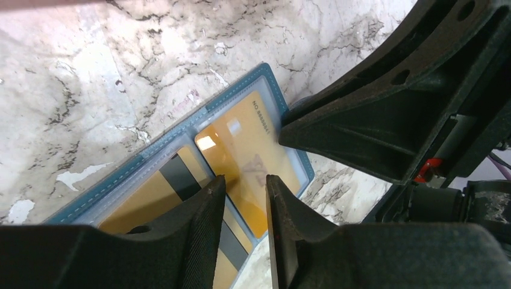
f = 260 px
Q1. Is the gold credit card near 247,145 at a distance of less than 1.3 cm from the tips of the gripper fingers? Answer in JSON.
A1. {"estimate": false}

